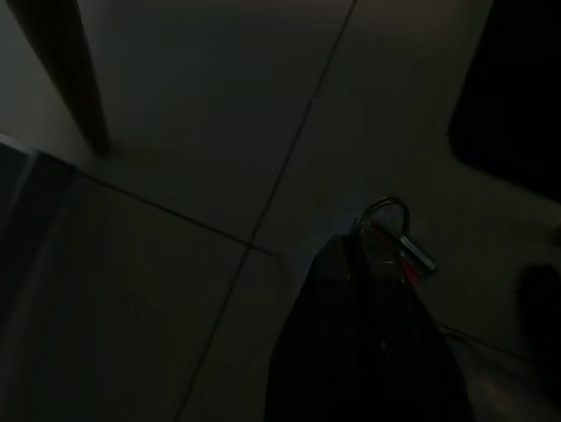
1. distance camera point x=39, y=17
13.9 in
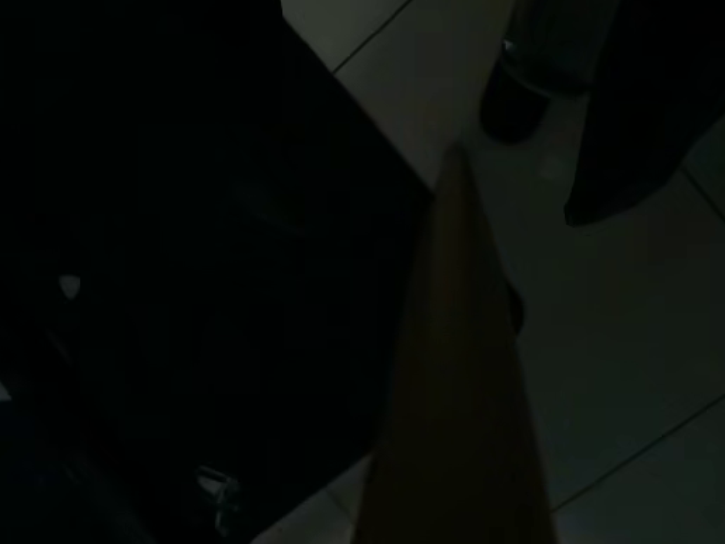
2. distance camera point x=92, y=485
24.3 in
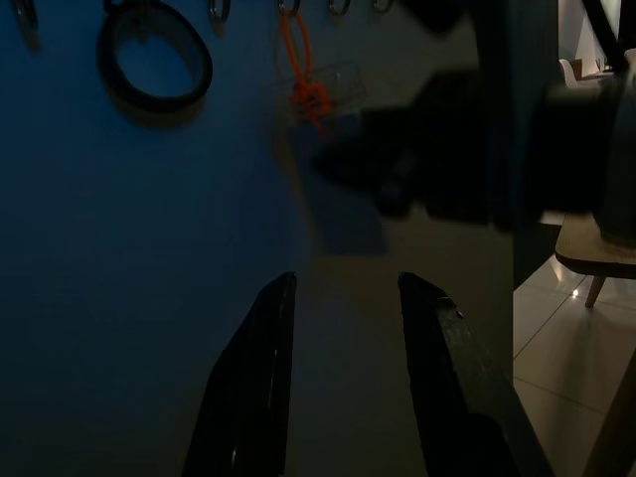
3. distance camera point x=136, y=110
6.9 in
